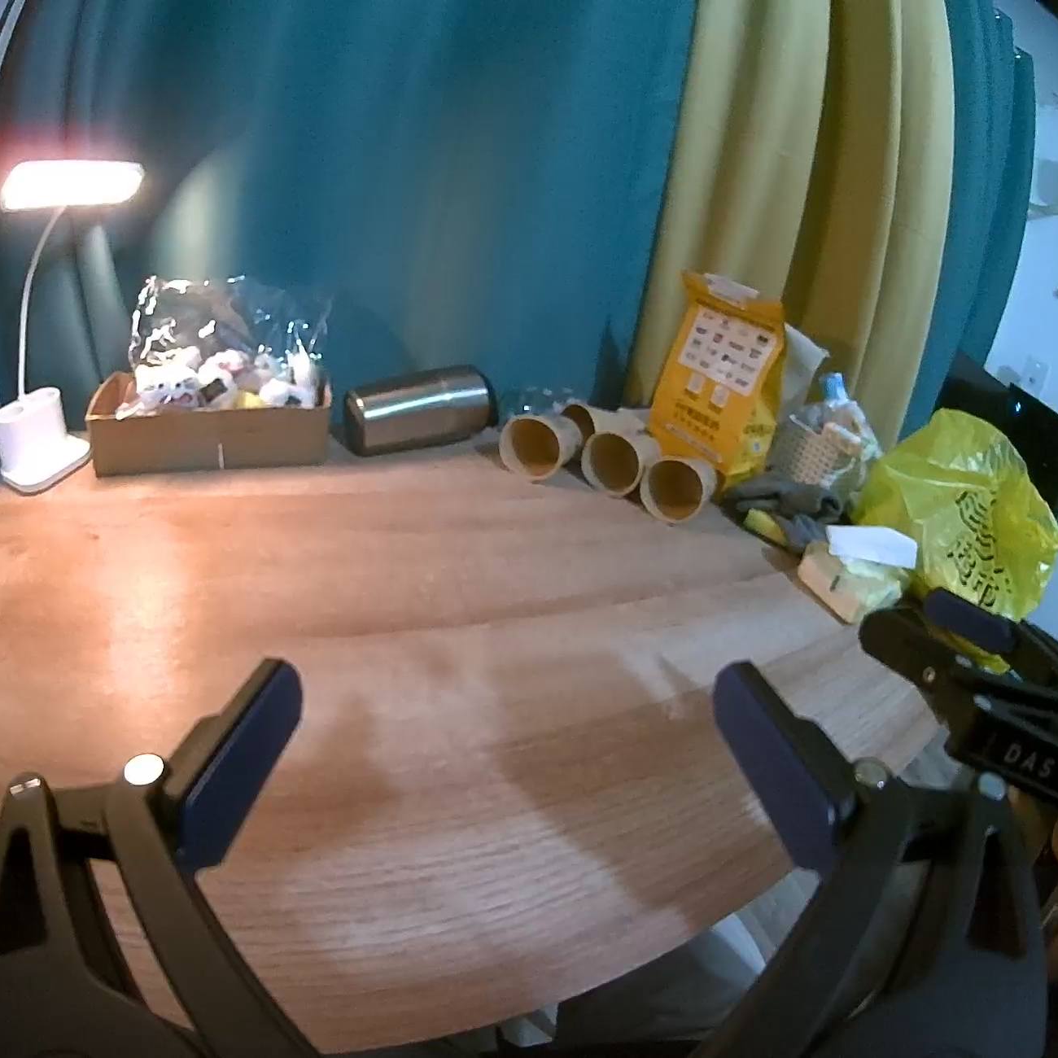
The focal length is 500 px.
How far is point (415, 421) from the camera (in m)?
0.515
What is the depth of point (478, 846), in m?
0.207
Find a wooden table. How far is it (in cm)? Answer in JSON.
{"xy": [385, 587], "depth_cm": 35.3}
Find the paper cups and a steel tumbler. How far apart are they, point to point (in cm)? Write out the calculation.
Paper cups: at (609, 461), depth ≈ 55.3 cm
Steel tumbler: at (419, 408), depth ≈ 51.3 cm
Difference across the image ≈ 21.4 cm
Depth difference = 55.3 - 51.3 = 4.0 cm
Total distance = √(difference across the image² + depth difference²) = √(21.4² + 4.0²) = 21.8 cm
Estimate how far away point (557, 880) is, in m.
0.197
